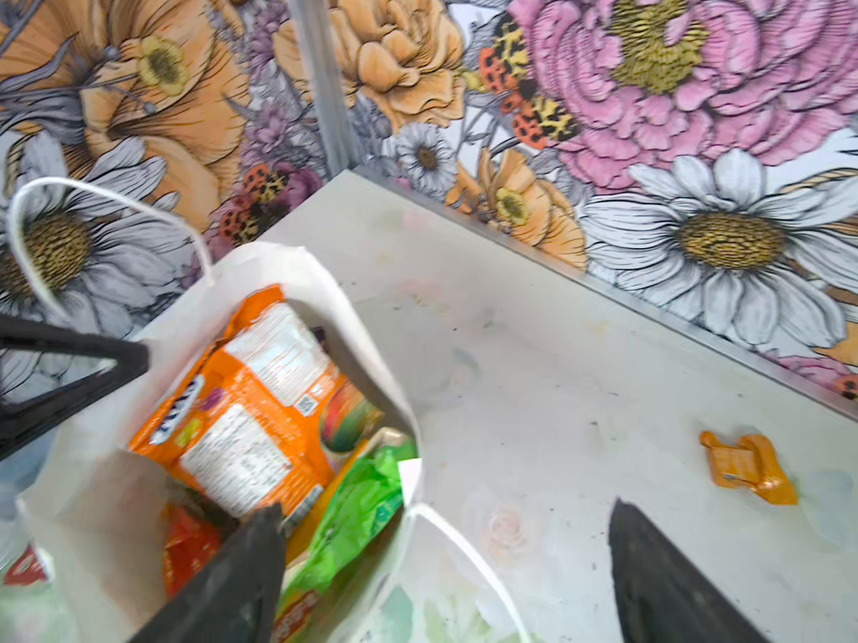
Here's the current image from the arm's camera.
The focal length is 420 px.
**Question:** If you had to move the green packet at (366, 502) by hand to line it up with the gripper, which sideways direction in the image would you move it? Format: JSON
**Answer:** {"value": "right"}

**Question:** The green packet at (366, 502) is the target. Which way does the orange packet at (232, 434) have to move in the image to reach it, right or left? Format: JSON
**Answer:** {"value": "right"}

